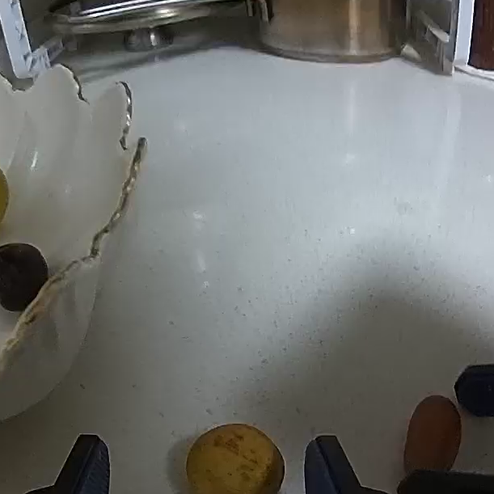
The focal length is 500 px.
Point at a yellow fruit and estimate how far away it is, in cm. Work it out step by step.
Position in the image: (237, 466)
Edges: (185, 470), (285, 470)
Apparent size = 285 - 185 = 100 px
Physical size ≈ 2.8 cm
Distance from the camera = focal length × physical size / apparent size = 500 × 2.8 / 100 = 14.0 cm
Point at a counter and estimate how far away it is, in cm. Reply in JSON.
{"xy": [373, 191], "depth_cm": 24.6}
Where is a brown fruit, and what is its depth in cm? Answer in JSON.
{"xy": [432, 432], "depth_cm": 13.7}
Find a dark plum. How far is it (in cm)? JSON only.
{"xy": [14, 275], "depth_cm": 18.5}
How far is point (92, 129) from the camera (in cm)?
20.7
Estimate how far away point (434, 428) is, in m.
0.138
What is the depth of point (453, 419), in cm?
13.9
